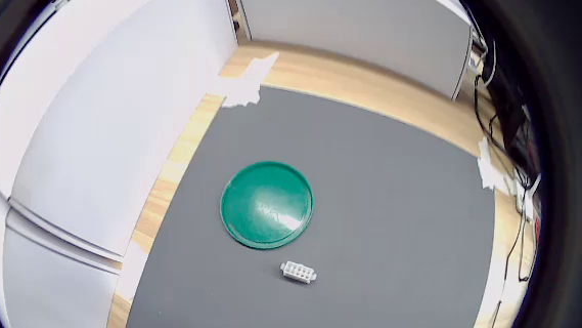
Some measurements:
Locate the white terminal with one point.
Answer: x=298, y=273
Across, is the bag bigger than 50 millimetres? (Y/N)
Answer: I don't see the bag anywhere in the frame.
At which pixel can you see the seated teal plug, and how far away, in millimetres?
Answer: I can't answer that: there isn't a seated teal plug in the photo.
